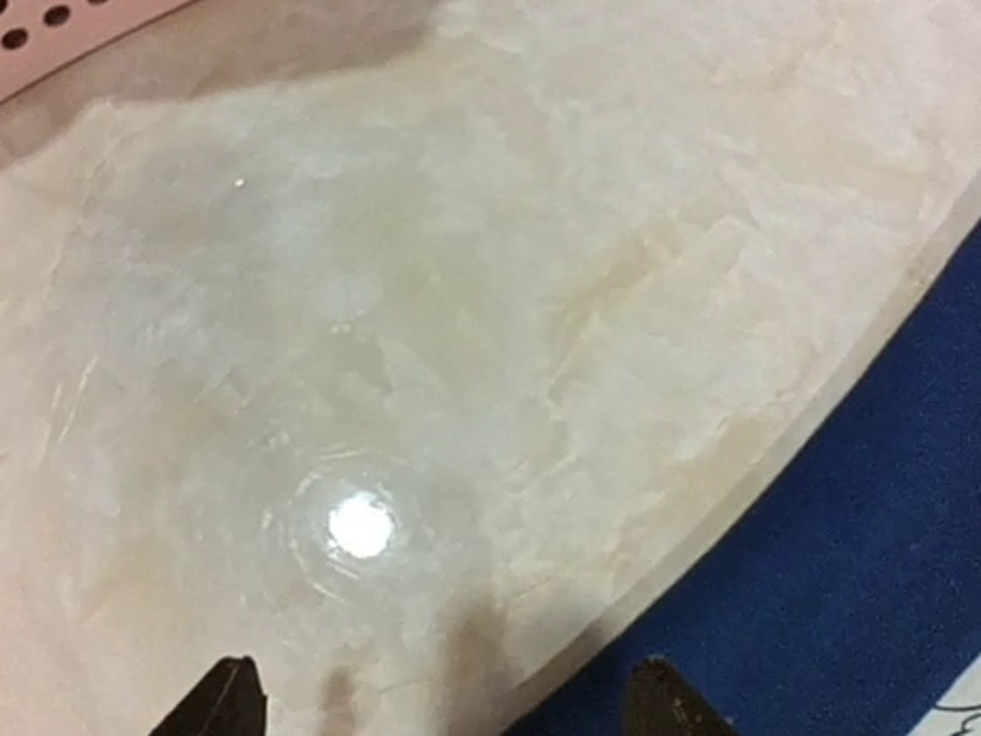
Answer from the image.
Relative to my fingertips, how far to the side is the navy garment @ [977, 451]? 5.7in to the right
What advance is still needed to bring the fingertips level with the navy garment @ [977, 451]? 2.7in
